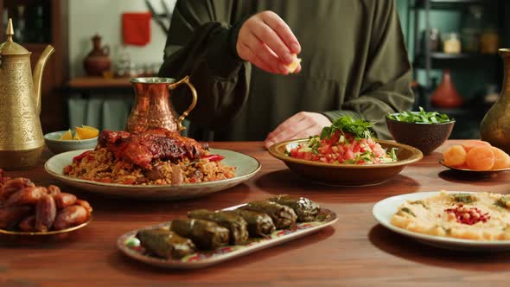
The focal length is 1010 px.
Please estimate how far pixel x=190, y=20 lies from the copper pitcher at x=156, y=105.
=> Approximately 0.65 metres
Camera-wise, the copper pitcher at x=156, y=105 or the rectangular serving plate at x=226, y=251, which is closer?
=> The rectangular serving plate
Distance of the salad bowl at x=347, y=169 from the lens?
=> Approximately 1.62 metres
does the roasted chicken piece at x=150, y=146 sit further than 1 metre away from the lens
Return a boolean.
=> True
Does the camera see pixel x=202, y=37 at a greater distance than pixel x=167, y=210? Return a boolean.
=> True
